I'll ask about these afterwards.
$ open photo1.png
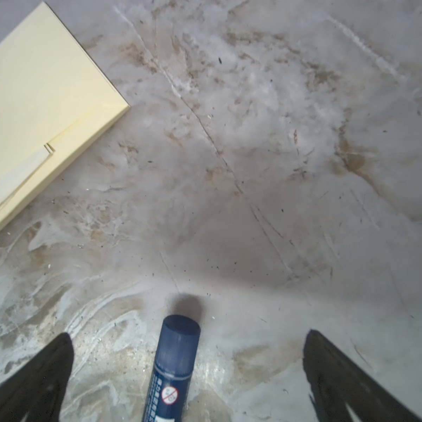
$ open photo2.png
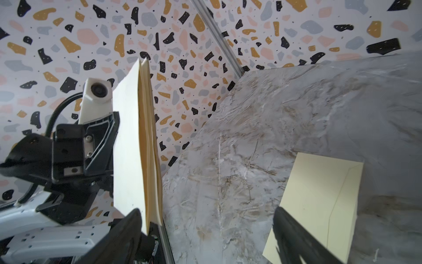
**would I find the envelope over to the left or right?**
right

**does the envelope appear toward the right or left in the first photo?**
left

